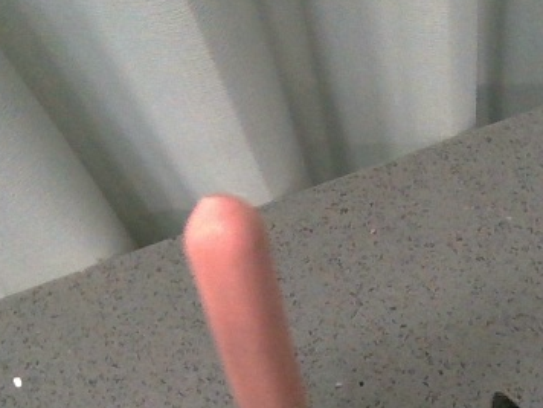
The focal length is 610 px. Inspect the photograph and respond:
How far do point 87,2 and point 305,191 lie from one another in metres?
0.146

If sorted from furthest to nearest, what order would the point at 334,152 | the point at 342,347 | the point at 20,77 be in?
the point at 334,152 > the point at 20,77 > the point at 342,347

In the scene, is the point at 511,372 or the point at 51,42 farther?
the point at 51,42

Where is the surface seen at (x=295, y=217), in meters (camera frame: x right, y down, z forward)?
(0.013, 0.008, 0.339)

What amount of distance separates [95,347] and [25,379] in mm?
39

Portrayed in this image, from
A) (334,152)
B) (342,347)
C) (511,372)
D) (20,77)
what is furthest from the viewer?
(334,152)

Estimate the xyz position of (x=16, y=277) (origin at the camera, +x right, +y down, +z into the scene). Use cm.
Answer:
(-14.1, 4.1, 34.7)

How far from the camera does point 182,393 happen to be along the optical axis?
0.288 meters

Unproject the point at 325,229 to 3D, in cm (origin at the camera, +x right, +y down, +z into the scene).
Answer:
(2.9, 1.4, 32.8)

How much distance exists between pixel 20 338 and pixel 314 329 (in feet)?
0.534

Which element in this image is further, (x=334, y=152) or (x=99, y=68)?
(x=334, y=152)

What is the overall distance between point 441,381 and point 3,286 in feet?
0.803

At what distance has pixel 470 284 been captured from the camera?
285 millimetres

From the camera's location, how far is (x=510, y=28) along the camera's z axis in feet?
1.214

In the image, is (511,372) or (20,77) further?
(20,77)

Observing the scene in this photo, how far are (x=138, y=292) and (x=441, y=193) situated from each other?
173mm

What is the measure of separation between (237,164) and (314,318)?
0.312ft

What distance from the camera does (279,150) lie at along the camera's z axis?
338 mm

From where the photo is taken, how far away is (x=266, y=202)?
356 mm

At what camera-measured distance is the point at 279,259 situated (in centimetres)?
32.4

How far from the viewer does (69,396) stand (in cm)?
30.4

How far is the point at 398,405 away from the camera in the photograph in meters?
0.257

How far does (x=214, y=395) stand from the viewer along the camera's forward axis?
0.283 meters
